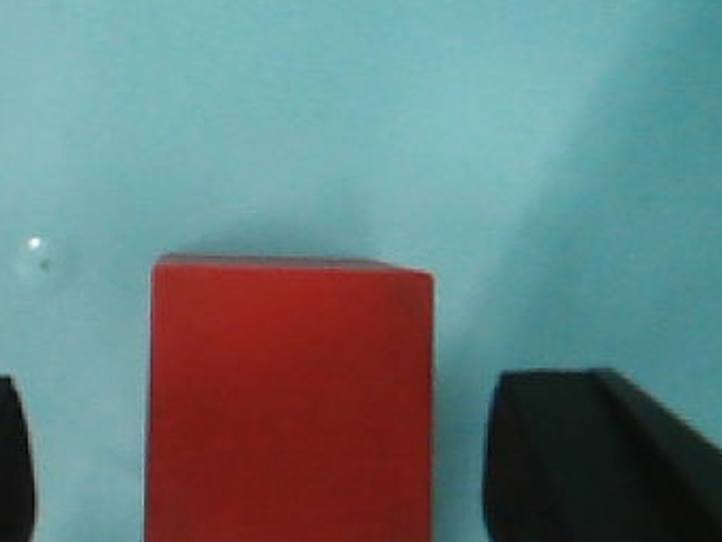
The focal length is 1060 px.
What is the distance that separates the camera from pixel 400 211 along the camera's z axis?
7.28 inches

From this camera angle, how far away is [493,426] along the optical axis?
0.393 feet

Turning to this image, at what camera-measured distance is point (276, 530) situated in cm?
14.3

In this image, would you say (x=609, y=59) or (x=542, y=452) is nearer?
(x=542, y=452)

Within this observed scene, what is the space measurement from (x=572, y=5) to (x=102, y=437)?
0.361ft

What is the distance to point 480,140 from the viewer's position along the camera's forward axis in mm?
187

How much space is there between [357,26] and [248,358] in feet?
0.224

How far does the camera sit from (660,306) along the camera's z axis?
19.4 centimetres

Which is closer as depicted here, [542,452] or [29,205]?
[542,452]

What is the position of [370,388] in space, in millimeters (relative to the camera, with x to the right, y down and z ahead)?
(1, 15, 146)

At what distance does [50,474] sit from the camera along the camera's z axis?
6.93 inches

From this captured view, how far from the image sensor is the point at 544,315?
191 mm

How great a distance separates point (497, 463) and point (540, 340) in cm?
7.5

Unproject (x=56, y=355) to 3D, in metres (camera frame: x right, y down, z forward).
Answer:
(-0.050, 0.014, 0.175)

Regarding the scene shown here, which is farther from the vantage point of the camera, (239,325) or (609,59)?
(609,59)

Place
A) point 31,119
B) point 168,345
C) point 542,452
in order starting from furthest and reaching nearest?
point 31,119 → point 168,345 → point 542,452

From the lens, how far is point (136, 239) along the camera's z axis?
0.177 m

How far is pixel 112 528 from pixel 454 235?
0.076 metres

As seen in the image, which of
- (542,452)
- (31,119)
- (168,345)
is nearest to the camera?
(542,452)

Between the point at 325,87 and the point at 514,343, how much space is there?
0.055 metres

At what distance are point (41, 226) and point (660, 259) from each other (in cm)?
10.7

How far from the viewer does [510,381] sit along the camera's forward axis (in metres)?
0.113

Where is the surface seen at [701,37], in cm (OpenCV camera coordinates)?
(6.0, -4.2, 19.4)
